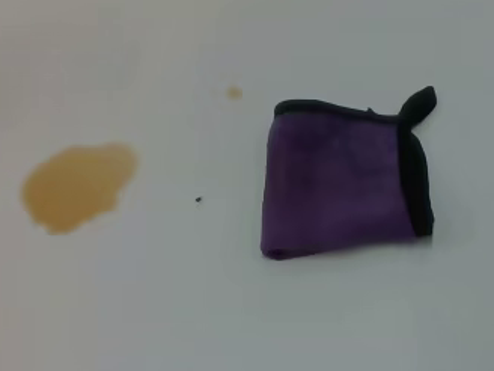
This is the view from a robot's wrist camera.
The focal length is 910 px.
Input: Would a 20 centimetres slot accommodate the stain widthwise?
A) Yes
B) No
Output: A
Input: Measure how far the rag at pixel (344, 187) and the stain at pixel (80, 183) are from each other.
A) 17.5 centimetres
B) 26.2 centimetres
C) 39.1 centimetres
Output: A
